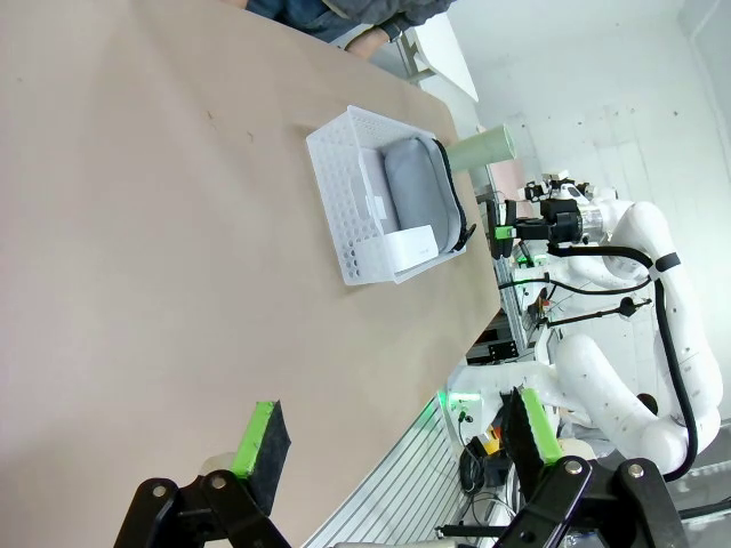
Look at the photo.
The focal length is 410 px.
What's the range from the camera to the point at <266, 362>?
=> It's 37.6 cm away.
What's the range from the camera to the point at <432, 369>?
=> It's 66.2 cm away.
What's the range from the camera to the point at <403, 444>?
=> It's 81.8 cm away.
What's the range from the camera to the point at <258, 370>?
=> It's 36.5 cm away.
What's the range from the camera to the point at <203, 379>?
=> It's 31.3 cm away.
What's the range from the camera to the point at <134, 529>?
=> It's 7.2 cm away.
